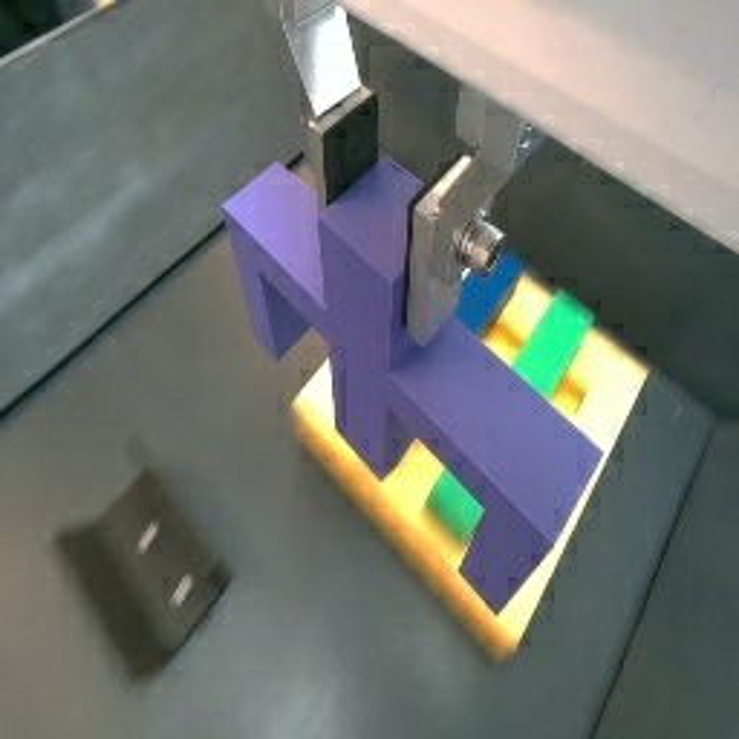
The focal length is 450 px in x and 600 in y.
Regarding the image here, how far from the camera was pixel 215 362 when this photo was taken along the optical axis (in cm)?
48.1

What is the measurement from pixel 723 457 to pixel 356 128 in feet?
1.49

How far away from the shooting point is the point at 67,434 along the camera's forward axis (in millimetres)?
445

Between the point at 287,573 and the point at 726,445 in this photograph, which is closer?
the point at 287,573

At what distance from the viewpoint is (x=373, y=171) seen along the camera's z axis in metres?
0.15

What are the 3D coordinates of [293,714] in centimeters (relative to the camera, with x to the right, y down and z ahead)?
(-5.3, 20.2, 34.9)

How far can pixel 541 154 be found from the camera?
47.5cm

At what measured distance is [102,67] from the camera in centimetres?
49.2

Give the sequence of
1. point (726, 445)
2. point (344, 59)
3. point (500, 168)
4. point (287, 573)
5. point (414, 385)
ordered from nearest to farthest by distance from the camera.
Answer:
point (500, 168), point (344, 59), point (414, 385), point (287, 573), point (726, 445)

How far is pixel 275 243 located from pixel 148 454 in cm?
32.0

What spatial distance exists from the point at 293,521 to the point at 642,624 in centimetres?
30.1

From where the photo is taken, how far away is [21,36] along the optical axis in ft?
2.28

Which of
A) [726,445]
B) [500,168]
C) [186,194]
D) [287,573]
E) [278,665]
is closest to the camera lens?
[500,168]

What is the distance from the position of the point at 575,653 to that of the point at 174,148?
1.871 feet

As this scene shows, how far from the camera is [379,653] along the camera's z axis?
1.203 feet

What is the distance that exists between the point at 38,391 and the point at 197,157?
264mm

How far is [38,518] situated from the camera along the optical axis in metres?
0.41

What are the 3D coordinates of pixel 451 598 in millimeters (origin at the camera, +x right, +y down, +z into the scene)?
(74, 141, 367)

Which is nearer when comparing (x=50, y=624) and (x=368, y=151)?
(x=368, y=151)

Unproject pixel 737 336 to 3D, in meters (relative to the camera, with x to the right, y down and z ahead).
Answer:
(0.351, -0.023, 0.416)

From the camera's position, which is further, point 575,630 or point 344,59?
point 575,630

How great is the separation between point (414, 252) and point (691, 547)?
0.40 m

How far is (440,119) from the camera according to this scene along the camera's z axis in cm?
52.8
